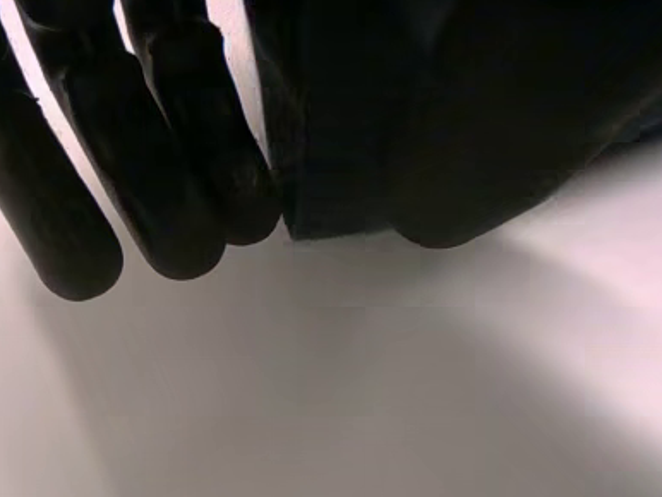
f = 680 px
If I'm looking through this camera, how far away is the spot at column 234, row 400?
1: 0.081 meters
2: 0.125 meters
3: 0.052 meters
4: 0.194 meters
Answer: 2: 0.125 meters
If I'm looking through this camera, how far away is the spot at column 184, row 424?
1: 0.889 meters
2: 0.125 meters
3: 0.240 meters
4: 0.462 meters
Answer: 2: 0.125 meters
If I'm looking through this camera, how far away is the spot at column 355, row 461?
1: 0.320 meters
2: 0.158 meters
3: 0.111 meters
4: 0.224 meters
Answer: 3: 0.111 meters
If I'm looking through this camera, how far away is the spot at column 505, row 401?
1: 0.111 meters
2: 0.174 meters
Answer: 1: 0.111 meters
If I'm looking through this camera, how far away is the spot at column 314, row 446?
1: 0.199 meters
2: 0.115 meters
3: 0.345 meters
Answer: 2: 0.115 meters
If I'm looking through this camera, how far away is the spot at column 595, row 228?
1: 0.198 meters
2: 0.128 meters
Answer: 2: 0.128 meters
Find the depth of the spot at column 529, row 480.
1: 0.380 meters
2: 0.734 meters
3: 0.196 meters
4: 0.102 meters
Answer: 4: 0.102 meters
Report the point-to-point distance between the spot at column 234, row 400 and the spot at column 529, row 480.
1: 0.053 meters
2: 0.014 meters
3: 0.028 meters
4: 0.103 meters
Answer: 1: 0.053 meters
